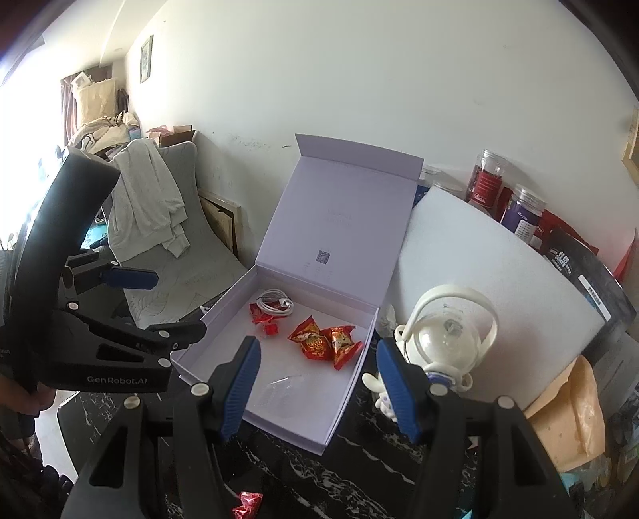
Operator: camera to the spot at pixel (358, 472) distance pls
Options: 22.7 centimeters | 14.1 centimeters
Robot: 22.7 centimeters
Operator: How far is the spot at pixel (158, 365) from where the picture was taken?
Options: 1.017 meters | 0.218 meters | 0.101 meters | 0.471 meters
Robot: 0.101 meters
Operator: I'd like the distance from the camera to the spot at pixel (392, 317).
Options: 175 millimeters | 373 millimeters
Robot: 373 millimeters
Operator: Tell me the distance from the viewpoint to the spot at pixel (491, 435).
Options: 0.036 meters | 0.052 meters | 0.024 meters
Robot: 0.052 meters
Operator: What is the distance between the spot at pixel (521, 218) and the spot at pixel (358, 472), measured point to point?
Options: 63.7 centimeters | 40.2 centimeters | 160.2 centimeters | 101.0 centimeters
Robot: 40.2 centimeters
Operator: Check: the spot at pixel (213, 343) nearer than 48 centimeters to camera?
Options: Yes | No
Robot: Yes
